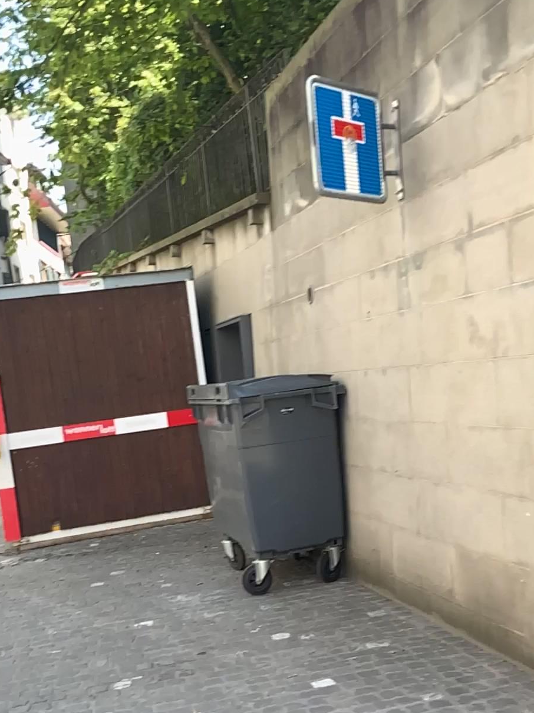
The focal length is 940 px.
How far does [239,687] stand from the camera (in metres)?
4.10

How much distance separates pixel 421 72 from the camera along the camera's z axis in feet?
15.4

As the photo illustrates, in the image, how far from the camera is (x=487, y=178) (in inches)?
160

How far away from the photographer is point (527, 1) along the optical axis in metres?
3.72

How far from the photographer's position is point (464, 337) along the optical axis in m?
4.35

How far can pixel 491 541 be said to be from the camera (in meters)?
4.18

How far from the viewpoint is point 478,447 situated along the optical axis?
4261mm

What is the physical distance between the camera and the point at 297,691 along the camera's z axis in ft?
13.0
